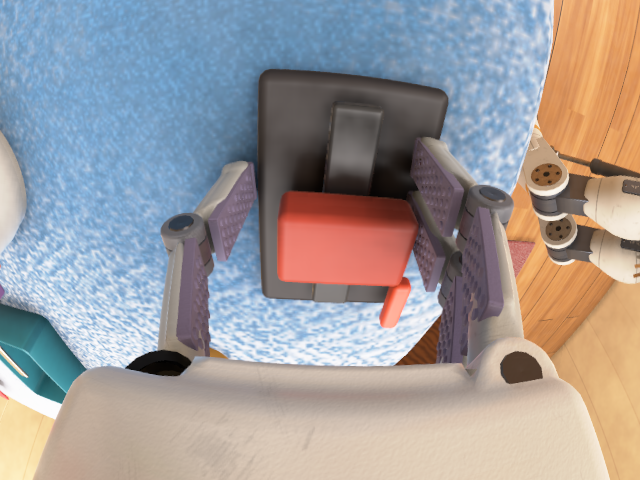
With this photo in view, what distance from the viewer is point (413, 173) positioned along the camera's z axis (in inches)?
5.24

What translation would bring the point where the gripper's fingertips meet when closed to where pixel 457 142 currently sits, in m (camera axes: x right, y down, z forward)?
(0.059, -0.027, 0.005)

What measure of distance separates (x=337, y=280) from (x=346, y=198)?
0.035 metres

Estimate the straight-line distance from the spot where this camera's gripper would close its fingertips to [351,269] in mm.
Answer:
31

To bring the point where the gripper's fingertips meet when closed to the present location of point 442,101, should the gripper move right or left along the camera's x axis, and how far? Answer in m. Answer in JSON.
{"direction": "right", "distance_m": 0.046}

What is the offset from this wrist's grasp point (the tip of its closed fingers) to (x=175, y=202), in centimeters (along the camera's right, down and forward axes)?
(-7.9, -0.1, 2.2)

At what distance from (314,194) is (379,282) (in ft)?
0.155

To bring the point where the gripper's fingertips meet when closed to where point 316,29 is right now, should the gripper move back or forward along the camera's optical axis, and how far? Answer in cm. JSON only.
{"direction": "back", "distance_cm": 2.5}

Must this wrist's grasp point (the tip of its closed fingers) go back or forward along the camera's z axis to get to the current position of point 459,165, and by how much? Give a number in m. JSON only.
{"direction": "back", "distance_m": 0.025}

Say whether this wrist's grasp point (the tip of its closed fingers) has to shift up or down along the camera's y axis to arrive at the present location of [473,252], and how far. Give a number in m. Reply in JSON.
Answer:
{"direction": "down", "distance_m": 0.021}

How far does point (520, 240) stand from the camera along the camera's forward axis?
1116 millimetres

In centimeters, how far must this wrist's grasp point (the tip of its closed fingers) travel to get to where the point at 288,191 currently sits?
1.8

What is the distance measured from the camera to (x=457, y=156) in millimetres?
139

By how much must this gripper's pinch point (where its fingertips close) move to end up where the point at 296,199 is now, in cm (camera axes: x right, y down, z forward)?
(-1.4, 0.2, -0.4)

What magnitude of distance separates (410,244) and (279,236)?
5.2 cm

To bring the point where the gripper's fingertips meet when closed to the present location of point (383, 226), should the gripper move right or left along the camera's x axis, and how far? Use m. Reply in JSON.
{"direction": "right", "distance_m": 0.019}

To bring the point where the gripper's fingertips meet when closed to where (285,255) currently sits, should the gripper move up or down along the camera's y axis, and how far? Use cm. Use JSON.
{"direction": "down", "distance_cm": 2.4}

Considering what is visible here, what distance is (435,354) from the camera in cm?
100.6

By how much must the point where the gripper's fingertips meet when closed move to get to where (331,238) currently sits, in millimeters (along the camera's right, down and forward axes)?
(0, 17, -7)

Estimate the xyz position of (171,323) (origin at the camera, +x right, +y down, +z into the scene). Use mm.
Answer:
(-33, 19, 65)
